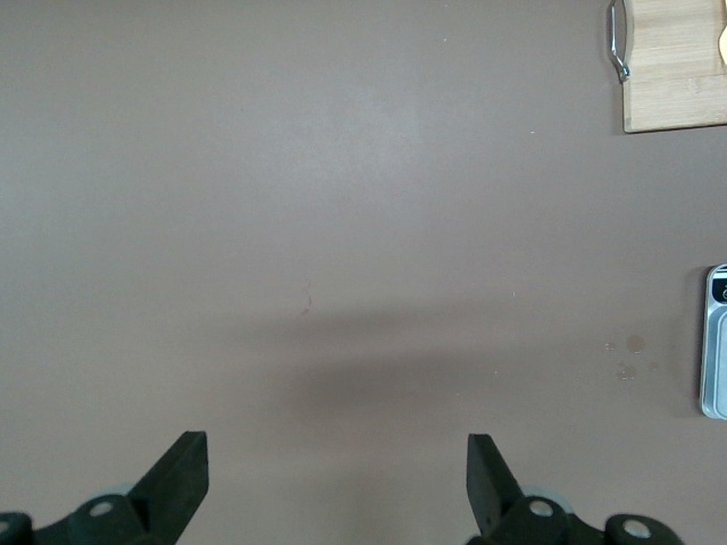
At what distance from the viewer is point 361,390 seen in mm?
584

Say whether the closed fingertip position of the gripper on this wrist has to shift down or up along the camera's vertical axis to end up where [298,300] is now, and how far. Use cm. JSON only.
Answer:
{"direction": "up", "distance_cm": 3.3}

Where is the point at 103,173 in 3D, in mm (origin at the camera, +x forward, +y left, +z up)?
(545, 328, 130)

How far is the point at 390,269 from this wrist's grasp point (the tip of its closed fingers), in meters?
0.405

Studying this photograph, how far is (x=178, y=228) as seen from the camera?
1.820ft

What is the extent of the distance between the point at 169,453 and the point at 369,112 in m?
0.479

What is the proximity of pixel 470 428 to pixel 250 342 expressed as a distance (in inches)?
12.41

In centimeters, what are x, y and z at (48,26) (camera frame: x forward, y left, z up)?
(52.0, 37.9, 29.8)

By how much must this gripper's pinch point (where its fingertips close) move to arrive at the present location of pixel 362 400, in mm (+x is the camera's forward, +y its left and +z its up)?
(421, -5, -101)

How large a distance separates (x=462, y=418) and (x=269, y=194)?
386mm

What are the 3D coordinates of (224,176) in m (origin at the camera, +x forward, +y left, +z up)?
(0.545, 0.177, 0.125)

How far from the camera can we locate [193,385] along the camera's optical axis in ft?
1.918

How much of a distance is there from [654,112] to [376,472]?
576mm

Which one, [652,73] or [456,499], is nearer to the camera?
[652,73]

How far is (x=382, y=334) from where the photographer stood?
57.3cm

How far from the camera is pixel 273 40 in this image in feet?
1.710

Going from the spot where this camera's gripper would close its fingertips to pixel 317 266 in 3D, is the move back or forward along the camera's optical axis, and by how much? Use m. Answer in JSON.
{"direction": "forward", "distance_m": 0.396}

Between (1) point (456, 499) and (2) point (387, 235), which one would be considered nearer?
(2) point (387, 235)

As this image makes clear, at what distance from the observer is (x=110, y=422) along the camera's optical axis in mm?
593

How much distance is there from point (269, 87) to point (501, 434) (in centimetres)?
53.6

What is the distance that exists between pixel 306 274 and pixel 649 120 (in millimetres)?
457

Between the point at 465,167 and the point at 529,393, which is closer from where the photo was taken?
the point at 465,167

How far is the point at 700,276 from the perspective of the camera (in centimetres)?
55.8

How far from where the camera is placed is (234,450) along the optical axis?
1.959 ft

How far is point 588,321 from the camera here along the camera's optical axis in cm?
56.8
